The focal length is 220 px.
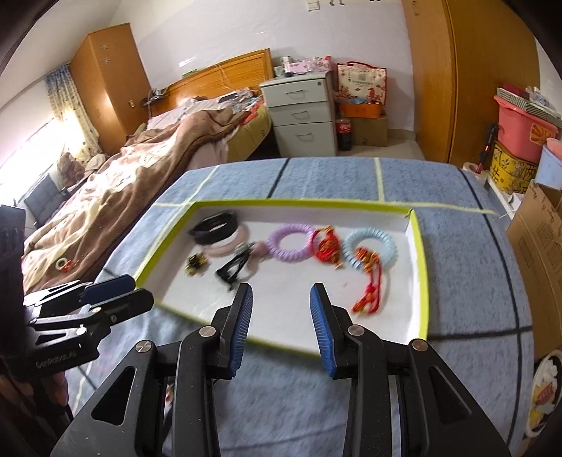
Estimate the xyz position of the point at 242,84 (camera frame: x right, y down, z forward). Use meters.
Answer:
(-0.289, -1.197, 1.383)

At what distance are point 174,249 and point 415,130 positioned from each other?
1.784 meters

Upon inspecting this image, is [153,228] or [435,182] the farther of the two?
[153,228]

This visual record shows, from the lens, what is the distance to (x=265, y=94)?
1.083m

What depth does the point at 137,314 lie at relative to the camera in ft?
0.417

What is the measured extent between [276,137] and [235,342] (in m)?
1.415

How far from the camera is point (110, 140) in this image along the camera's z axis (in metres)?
1.690

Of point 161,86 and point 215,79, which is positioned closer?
point 215,79

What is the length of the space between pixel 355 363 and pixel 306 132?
1.365m

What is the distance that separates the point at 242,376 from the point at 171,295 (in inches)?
4.93

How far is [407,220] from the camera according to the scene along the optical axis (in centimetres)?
19.6

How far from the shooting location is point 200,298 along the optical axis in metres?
0.208

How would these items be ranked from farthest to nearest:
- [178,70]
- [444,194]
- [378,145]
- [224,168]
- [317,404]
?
[178,70]
[378,145]
[224,168]
[444,194]
[317,404]

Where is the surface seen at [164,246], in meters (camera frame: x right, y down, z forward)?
(-0.142, 0.013, 0.241)

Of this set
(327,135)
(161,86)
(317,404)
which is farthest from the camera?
(161,86)

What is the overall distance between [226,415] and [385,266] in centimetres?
19.1

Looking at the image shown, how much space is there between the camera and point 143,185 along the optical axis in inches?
24.39

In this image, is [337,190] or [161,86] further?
[161,86]

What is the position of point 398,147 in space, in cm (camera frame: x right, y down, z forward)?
(86.6, -64.7, 131.3)

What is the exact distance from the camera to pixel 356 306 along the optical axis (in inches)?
6.27

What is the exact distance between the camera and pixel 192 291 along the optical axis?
216mm

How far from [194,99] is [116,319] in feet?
6.492

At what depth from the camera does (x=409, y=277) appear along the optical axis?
0.559ft
